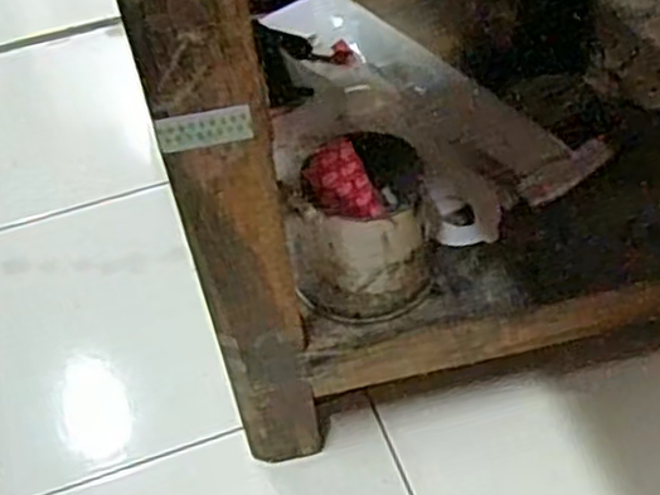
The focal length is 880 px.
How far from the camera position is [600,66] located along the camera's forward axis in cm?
71.9

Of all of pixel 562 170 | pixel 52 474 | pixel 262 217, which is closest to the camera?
pixel 262 217

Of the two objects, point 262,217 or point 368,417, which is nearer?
point 262,217

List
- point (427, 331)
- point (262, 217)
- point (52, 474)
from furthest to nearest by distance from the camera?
point (52, 474) → point (427, 331) → point (262, 217)

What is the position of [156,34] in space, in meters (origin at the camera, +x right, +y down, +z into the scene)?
(-0.075, -0.092, 0.383)

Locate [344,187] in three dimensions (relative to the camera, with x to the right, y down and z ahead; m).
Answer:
(0.009, -0.038, 0.554)

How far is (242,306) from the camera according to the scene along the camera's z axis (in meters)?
0.535

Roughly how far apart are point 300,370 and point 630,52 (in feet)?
1.259

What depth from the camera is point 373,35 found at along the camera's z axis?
2.588ft

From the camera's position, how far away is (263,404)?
0.611 metres

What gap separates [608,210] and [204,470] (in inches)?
14.36

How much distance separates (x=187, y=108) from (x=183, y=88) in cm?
1.1

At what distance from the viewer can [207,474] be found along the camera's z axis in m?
0.679

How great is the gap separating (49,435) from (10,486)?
58mm

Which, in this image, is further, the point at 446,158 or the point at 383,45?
the point at 383,45

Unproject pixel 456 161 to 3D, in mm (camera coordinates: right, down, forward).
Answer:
(99, -67, 682)

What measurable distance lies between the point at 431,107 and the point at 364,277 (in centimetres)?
21.4

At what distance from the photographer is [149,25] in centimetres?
37.8

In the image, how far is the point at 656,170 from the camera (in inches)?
25.98

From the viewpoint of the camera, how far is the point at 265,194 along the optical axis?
1.558 ft

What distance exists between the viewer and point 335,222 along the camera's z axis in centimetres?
55.5

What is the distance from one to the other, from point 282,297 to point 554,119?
30.1 cm
